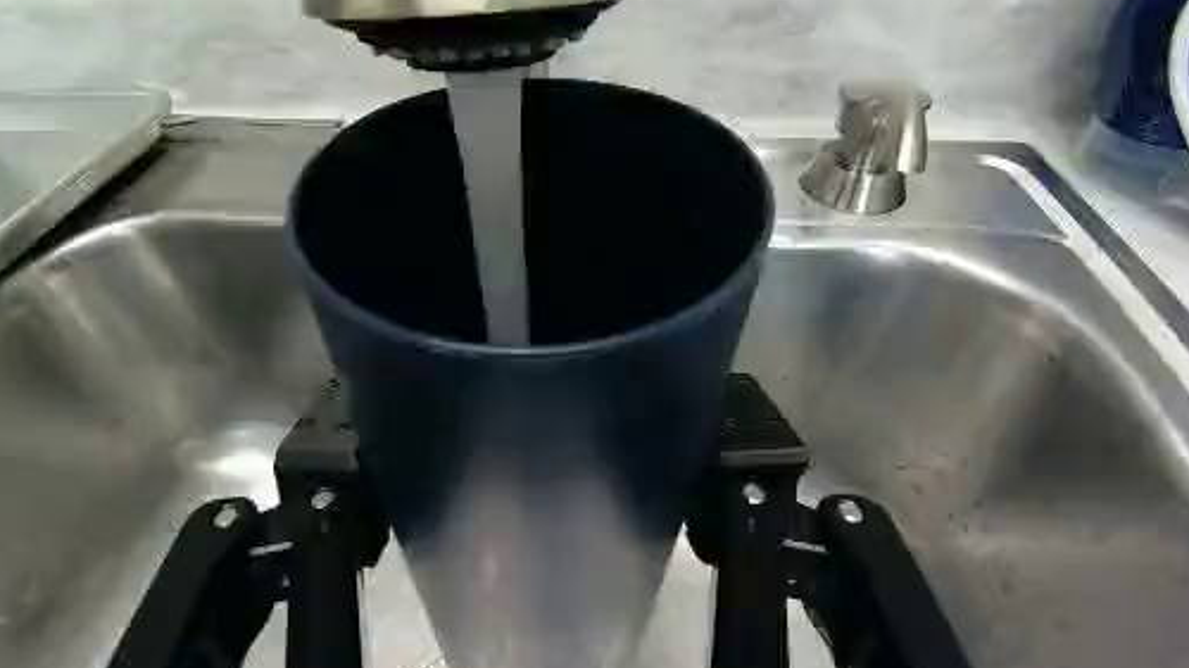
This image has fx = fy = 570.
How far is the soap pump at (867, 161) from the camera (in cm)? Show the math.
Physical span ≈ 6.8 cm
Endpoints: (844, 213), (901, 85)
Span in the image = sqrt((901 - 844)^2 + (213 - 85)^2) = 140 px
Depth = focal length * physical span / span in the image = 570 * 6.8 / 140 = 27.7 cm
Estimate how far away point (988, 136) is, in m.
0.348
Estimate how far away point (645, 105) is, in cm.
11.5
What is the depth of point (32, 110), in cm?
42.5
